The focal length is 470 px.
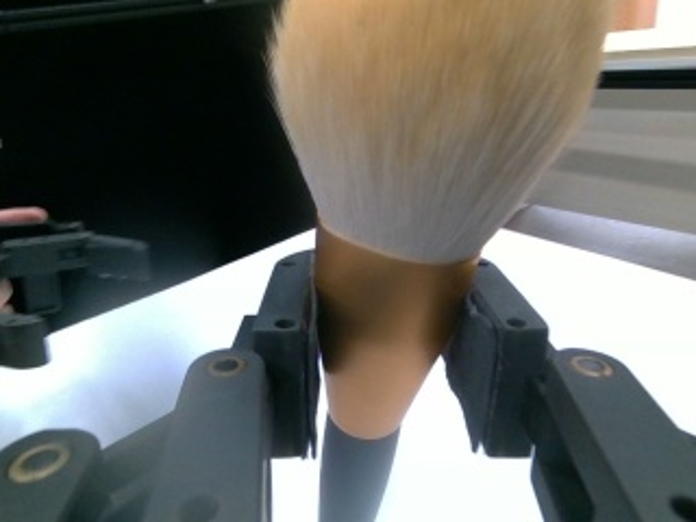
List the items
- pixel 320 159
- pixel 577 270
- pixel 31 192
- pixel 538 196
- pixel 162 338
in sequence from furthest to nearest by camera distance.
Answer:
pixel 538 196, pixel 31 192, pixel 577 270, pixel 162 338, pixel 320 159

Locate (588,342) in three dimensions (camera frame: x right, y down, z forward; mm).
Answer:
(178, 60, 351)

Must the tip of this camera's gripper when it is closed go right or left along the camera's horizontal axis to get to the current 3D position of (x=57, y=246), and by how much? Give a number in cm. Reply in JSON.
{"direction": "left", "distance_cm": 18.3}

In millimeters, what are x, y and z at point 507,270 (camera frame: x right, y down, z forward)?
(156, 9, 464)

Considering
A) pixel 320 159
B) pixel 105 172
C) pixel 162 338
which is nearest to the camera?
pixel 320 159

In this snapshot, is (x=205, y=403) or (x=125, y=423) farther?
(x=125, y=423)

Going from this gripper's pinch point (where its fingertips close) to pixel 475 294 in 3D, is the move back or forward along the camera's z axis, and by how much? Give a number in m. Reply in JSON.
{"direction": "back", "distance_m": 0.025}

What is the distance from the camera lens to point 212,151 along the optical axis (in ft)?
4.15

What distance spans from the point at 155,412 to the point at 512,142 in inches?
13.91

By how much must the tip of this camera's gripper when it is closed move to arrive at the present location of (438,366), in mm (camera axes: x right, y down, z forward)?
(60, 72, 239)

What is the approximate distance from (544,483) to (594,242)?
1.71 meters

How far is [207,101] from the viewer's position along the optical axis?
4.037ft

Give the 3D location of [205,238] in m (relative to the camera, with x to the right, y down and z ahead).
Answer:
(-0.396, -0.064, 1.310)

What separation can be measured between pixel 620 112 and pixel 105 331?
142.4cm

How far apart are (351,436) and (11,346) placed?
162 millimetres

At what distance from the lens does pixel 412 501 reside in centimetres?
25.8

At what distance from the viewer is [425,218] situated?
7.2 centimetres

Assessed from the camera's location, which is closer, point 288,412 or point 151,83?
point 288,412

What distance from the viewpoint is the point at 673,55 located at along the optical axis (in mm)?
1164

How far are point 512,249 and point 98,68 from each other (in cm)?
100.2

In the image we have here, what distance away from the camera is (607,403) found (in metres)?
0.06

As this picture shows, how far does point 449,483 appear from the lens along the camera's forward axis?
0.26 m

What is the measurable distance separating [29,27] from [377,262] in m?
1.20

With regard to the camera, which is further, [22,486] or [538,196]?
[538,196]

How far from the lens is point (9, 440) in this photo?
339mm

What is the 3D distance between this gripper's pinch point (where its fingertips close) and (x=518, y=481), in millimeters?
205

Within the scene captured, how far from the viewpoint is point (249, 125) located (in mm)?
1320
